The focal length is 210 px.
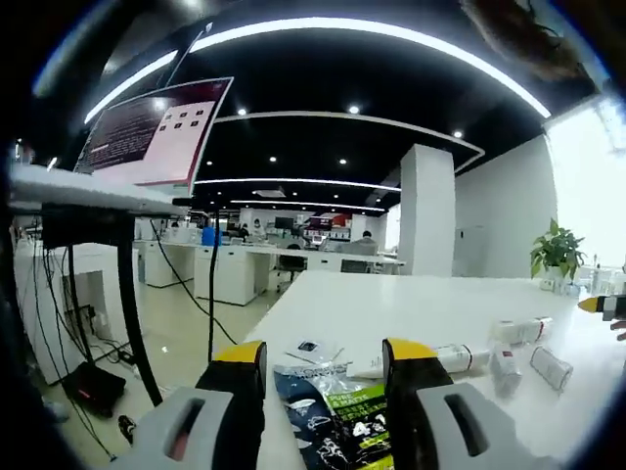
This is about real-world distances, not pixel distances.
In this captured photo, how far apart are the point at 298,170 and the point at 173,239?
10.256 feet

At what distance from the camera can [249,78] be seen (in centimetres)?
180.8

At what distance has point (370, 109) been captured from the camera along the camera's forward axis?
228.3cm

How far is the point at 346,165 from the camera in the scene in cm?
415.8

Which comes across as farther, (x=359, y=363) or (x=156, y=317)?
(x=156, y=317)

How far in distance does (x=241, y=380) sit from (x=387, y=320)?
1.259 ft

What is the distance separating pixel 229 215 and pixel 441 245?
449.0cm

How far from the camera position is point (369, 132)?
9.613ft

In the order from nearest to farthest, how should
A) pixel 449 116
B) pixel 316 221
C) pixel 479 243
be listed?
1. pixel 449 116
2. pixel 479 243
3. pixel 316 221

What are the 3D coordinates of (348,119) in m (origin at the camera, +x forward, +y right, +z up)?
(2.669, 0.398, 1.920)

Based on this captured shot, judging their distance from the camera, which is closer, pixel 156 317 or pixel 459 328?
pixel 459 328

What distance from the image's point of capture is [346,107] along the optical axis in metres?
2.32

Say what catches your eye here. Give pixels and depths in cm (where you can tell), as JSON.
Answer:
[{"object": "dark sachet", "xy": [333, 411], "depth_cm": 14.0}, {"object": "white table", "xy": [411, 305], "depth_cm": 51.4}, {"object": "monitor", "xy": [157, 132]}, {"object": "clear jar", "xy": [550, 367]}, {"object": "small white box", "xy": [506, 361]}]

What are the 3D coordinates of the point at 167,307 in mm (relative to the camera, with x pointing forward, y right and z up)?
(1796, -1755, -683)

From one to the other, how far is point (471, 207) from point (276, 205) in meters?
4.07

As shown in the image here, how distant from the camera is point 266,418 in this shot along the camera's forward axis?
0.415 feet

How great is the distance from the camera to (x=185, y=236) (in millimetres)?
2497

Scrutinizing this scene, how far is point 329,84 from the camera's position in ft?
6.36
